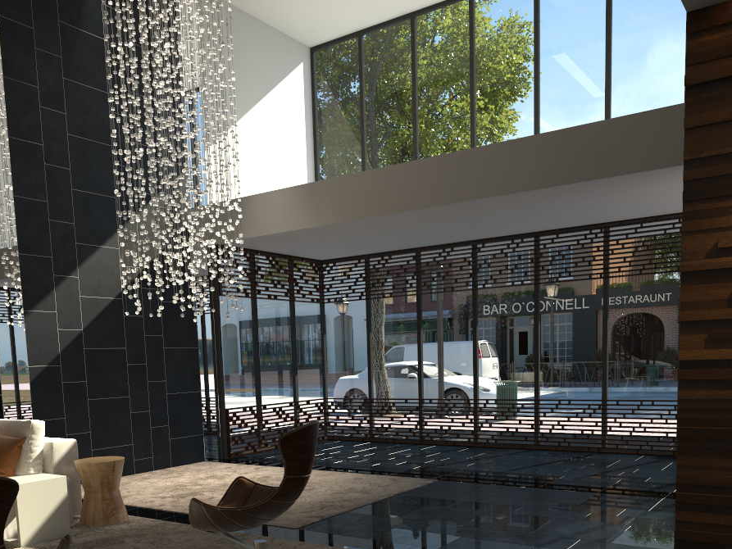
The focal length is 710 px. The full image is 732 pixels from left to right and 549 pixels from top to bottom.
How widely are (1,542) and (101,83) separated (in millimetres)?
6855

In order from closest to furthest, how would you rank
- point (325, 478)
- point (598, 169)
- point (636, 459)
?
point (598, 169)
point (325, 478)
point (636, 459)

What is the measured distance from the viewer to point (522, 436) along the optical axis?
30.2 ft

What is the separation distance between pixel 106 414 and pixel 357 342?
420 centimetres

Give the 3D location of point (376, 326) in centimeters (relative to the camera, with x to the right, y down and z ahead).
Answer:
(16, 77, 1069)

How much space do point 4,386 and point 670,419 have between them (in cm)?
731

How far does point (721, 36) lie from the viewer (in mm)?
3565

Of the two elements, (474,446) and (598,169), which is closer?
(598,169)

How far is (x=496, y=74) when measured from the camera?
10.00m

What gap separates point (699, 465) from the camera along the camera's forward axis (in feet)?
11.0

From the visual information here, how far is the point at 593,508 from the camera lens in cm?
551

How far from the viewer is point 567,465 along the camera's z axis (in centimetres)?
773

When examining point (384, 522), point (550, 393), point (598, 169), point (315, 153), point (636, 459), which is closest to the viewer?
point (384, 522)

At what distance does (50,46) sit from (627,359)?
23.8 ft

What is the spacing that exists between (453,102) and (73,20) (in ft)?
15.6

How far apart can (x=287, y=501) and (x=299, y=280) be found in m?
7.17

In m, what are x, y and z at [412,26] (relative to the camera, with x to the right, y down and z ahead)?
(0.63, -3.27, 10.74)

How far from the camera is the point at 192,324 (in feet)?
29.5

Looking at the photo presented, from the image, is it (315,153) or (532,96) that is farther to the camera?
(315,153)

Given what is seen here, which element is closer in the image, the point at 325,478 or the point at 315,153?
the point at 325,478

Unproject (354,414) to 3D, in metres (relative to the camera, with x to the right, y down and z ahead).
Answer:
(-0.17, 2.13, 10.78)

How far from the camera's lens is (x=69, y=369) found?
7.47m

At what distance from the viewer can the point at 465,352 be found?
985 centimetres
